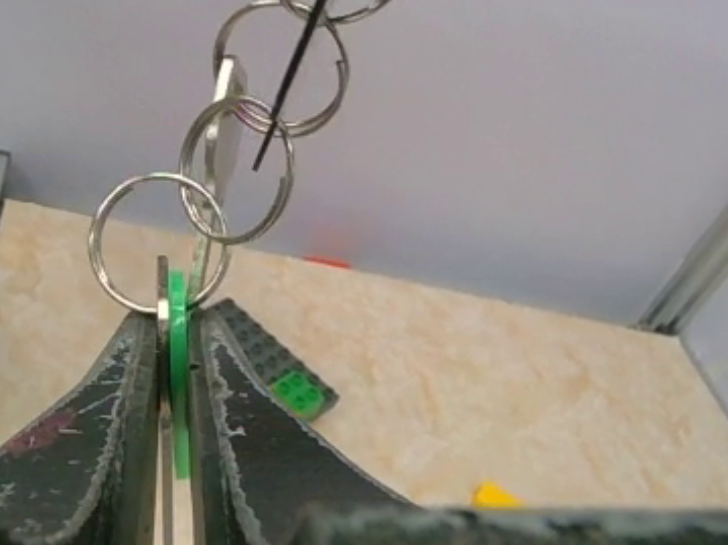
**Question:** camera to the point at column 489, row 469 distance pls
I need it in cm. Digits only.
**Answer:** 73.1

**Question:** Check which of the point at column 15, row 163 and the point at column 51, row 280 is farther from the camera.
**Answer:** point at column 15, row 163

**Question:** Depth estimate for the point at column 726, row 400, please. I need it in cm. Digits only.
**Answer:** 96.4

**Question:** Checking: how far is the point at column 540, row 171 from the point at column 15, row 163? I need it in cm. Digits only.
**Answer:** 50.9

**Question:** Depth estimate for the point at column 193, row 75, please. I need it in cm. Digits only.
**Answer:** 76.4

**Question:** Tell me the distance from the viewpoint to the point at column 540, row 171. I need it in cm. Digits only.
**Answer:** 89.7

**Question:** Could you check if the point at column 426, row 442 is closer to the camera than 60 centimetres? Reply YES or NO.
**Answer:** NO

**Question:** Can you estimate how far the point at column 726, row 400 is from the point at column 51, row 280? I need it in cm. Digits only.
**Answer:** 67.8

